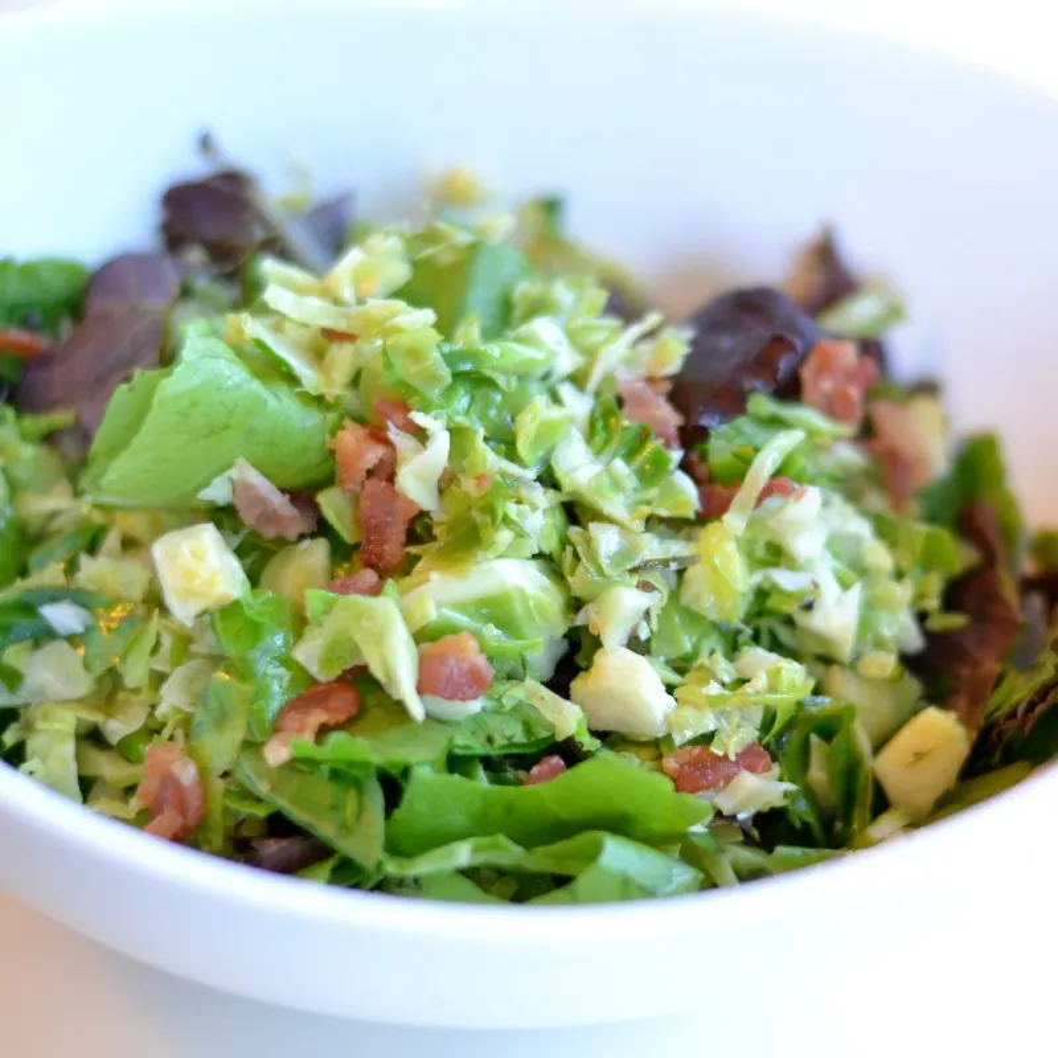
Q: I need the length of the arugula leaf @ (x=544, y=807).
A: ~2 inches
